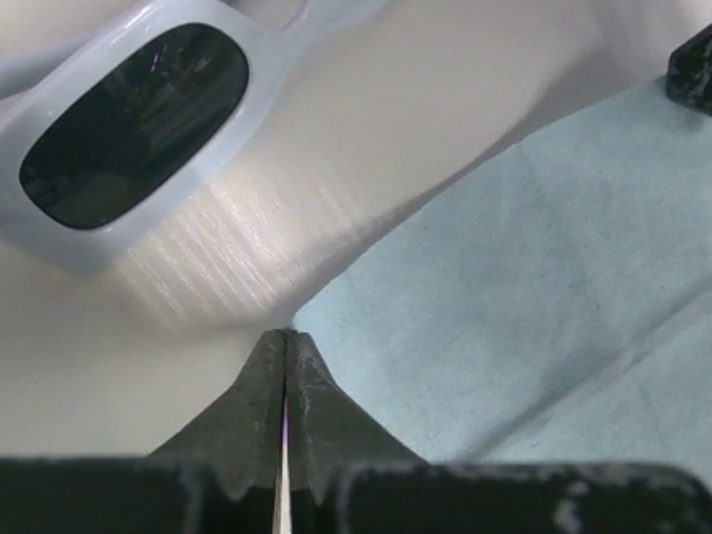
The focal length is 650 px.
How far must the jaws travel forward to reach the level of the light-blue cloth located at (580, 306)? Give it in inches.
0.8

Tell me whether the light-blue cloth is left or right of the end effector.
right

